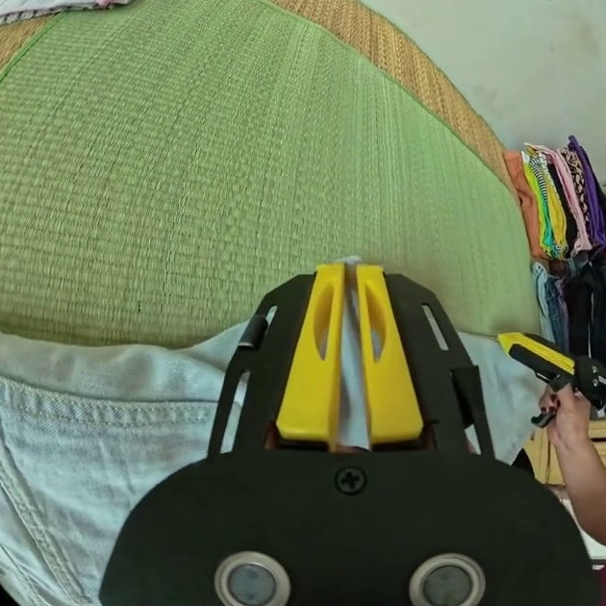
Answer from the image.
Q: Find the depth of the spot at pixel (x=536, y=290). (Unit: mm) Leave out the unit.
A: 951
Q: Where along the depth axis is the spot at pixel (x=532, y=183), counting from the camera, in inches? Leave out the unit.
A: 37.2
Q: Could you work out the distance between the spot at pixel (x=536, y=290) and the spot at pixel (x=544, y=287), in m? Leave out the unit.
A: 0.052
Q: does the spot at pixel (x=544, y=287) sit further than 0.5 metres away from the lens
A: Yes.
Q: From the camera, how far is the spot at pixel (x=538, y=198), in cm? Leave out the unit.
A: 93.6
